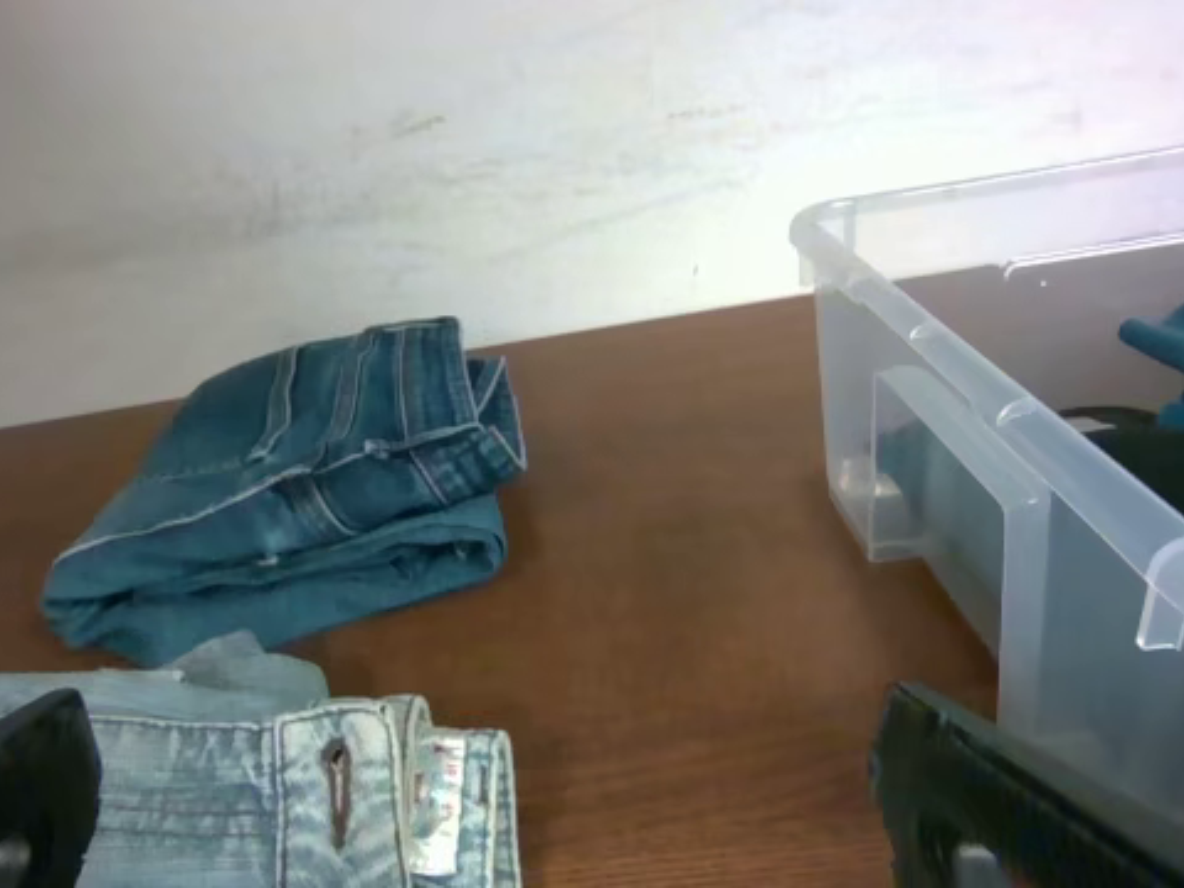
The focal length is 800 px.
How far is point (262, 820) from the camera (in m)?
0.240
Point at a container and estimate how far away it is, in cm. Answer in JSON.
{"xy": [1106, 223], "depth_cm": 35.3}
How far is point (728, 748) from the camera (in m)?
0.284
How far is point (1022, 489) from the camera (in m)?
0.194
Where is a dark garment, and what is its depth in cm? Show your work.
Location: (304, 514)
Endpoints: (52, 568), (516, 424)
Size in pixels = √((516 - 52)² + (568 - 424)²) = 486 px
Actual size ≈ 23.2 cm
Depth = focal length · actual size / size in pixels = 800 · 23.2 / 486 = 38.2 cm
